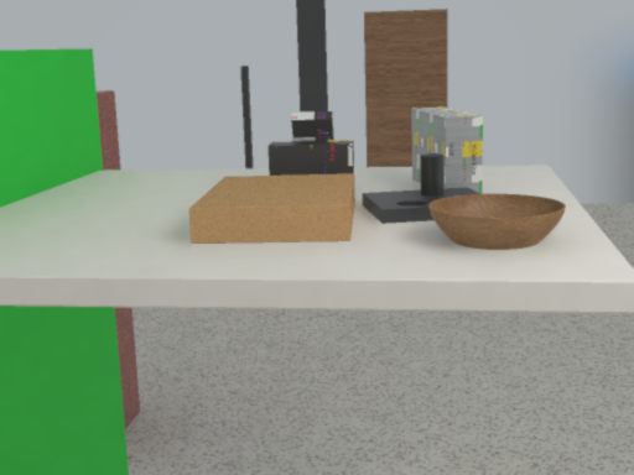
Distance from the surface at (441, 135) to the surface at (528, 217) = 339 millimetres
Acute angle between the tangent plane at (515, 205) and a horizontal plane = 63°
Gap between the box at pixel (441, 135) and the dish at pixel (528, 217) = 179 millimetres
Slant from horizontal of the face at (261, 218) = 90°
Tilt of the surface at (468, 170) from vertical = 0°
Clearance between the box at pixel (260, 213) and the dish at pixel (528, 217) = 82 millimetres
